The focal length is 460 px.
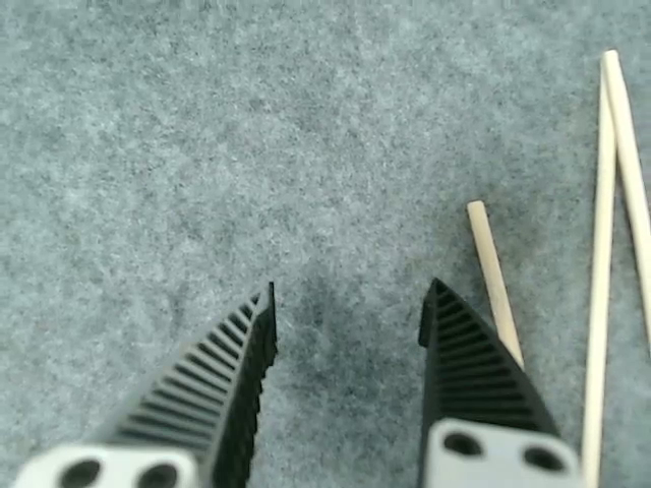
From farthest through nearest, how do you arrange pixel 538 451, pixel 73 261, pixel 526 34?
1. pixel 526 34
2. pixel 73 261
3. pixel 538 451

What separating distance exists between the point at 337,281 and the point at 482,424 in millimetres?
82

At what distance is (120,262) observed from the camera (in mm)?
150

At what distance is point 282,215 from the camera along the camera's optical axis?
0.516 feet

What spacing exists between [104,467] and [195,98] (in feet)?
0.40

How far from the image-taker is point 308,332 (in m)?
0.16

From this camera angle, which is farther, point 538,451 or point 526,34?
point 526,34

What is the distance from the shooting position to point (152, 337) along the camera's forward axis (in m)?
0.15

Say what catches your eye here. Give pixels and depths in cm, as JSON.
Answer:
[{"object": "grey table", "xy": [203, 154], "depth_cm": 15.5}]

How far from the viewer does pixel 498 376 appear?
93 millimetres

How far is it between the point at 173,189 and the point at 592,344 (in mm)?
157

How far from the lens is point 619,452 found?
16.7cm

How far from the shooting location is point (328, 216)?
0.16m

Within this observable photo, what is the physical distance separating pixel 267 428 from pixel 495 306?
0.09 m

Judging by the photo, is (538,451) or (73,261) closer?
(538,451)

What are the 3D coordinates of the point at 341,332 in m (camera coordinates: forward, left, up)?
(0.157, -0.006, -0.030)

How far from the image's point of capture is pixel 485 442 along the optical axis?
0.245ft

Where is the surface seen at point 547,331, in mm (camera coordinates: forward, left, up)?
(167, -81, -31)
